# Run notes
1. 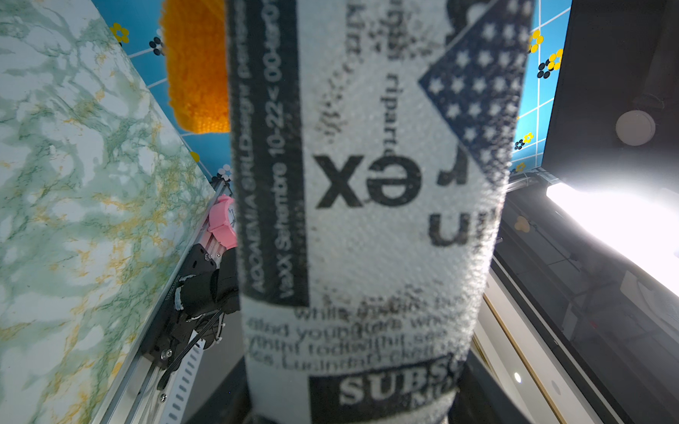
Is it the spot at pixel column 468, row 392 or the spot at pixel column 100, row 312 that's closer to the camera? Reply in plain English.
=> The spot at pixel column 468, row 392 is the nearer one.
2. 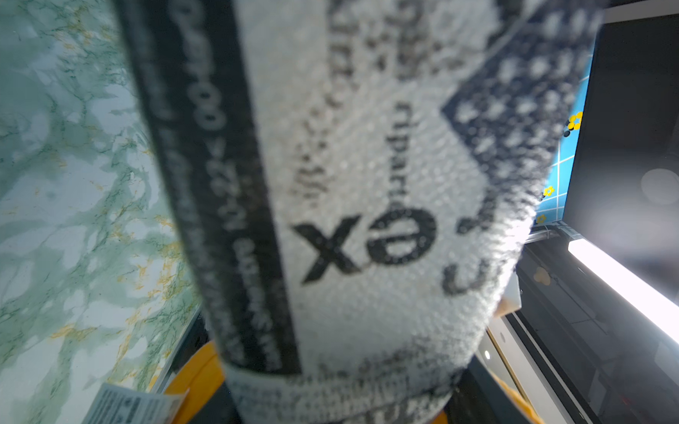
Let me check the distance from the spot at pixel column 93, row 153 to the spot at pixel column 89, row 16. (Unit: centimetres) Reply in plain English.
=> It comes to 19.2 cm.
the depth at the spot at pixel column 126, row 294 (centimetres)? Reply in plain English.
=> I'd say 35.9 cm.
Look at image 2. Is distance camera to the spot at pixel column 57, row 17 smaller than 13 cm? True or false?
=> false
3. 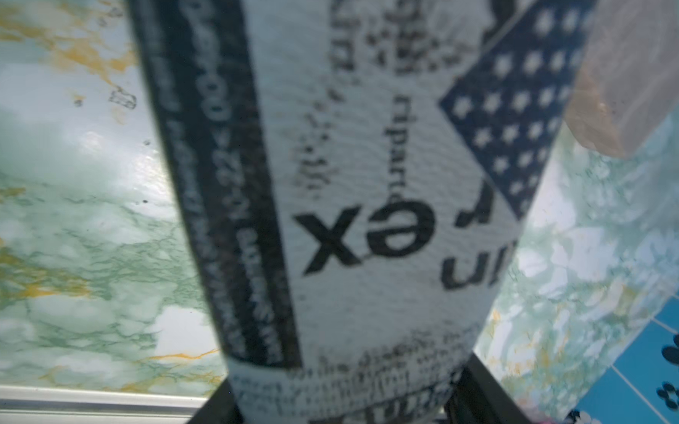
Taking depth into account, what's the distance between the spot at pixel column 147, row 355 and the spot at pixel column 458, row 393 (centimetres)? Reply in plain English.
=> About 17.9 cm, straight-line.
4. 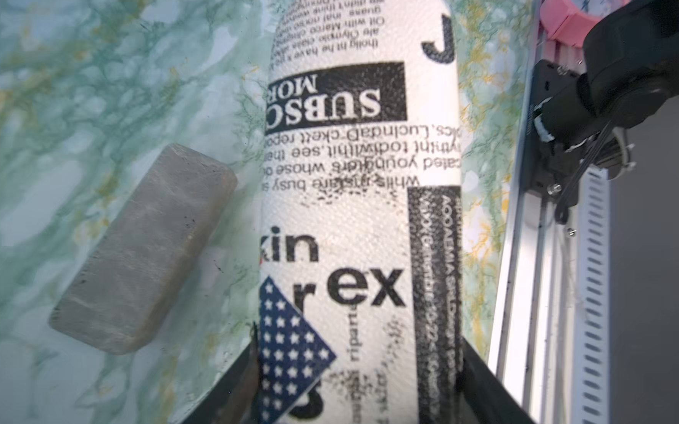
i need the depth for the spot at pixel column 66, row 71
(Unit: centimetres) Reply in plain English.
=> The spot at pixel column 66, row 71 sits about 29.7 cm away.
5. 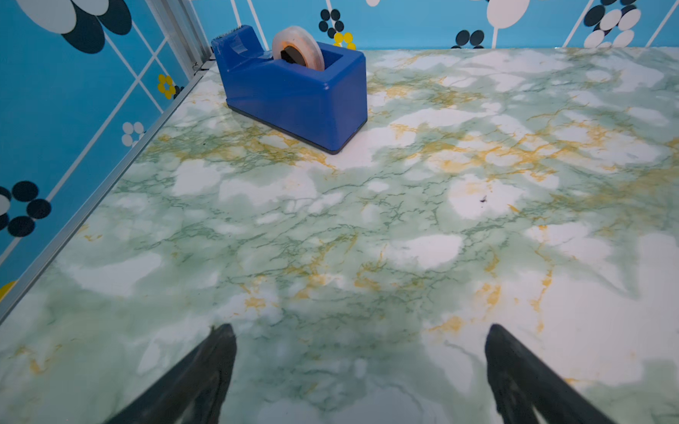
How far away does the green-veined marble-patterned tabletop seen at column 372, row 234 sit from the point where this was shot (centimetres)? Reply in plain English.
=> Roughly 20.1 cm.
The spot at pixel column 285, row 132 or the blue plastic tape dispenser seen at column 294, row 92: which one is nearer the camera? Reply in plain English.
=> That would be the blue plastic tape dispenser seen at column 294, row 92.
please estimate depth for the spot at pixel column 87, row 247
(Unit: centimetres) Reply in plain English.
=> That's 23.0 cm.
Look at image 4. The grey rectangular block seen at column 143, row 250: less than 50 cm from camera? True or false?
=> true
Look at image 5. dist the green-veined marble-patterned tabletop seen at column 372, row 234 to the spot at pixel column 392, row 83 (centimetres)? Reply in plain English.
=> That's roughly 22.1 cm.
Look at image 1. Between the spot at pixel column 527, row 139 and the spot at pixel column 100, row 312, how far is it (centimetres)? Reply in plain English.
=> Around 98.6 cm.
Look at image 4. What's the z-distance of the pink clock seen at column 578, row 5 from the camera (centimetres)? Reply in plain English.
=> Maybe 35.2 cm.
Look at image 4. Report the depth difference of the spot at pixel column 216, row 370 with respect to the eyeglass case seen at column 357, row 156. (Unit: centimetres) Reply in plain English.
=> Roughly 17.6 cm farther from the camera.
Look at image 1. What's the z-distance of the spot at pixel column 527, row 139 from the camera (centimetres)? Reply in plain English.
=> It's 71.4 cm away.
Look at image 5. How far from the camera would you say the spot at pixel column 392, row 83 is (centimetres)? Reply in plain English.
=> I'd estimate 32.7 cm.
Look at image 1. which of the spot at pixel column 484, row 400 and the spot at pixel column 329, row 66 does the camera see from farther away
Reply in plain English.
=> The spot at pixel column 484, row 400 is deeper.
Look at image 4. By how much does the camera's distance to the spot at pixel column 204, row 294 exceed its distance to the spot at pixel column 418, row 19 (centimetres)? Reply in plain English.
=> 18.6 cm, approximately.
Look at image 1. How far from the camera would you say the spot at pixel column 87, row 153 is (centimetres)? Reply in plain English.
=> Somewhere near 38.1 cm.
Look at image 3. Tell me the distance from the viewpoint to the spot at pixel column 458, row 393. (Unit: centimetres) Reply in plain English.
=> The spot at pixel column 458, row 393 sits about 7.5 cm away.
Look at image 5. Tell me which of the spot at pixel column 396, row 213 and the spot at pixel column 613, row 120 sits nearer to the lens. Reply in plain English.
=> Should be the spot at pixel column 396, row 213.
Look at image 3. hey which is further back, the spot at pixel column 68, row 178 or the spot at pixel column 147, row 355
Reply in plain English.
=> Probably the spot at pixel column 147, row 355.
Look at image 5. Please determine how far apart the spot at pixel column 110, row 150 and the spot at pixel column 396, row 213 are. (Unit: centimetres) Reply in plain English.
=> Approximately 32.7 cm.
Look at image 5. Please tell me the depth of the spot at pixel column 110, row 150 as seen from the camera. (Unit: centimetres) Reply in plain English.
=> Its depth is about 30.3 cm.
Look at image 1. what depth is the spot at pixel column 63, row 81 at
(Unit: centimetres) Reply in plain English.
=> Looks like 37.1 cm.
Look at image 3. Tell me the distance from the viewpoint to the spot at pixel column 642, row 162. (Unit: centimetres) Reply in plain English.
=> I'd say 24.2 cm.
